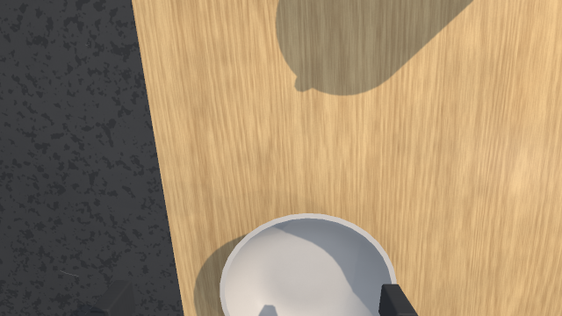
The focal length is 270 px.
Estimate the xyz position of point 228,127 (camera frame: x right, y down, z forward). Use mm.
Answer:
(-32, -18, 166)

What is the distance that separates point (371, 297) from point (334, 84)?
13.5 cm

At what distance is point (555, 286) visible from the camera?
0.185m

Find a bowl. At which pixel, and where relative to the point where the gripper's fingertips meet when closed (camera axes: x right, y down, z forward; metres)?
(306, 269), offset (0.027, 0.014, 0.062)

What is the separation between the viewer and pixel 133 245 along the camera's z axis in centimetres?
18.5

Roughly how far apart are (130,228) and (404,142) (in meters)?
0.185

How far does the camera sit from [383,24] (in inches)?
5.97

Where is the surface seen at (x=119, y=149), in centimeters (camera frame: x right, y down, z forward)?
(-10.0, -0.5, 17.1)

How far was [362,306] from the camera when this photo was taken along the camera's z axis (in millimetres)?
178

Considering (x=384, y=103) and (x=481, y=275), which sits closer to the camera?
(x=384, y=103)

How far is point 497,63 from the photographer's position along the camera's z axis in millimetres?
155

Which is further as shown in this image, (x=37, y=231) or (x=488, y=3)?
(x=37, y=231)

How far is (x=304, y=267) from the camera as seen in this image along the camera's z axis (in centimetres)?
18.2

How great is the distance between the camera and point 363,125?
0.164 metres

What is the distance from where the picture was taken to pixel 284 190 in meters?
0.174

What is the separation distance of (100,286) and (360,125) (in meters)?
0.208

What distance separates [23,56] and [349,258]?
9.12 inches

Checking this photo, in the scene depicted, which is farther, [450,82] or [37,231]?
[37,231]
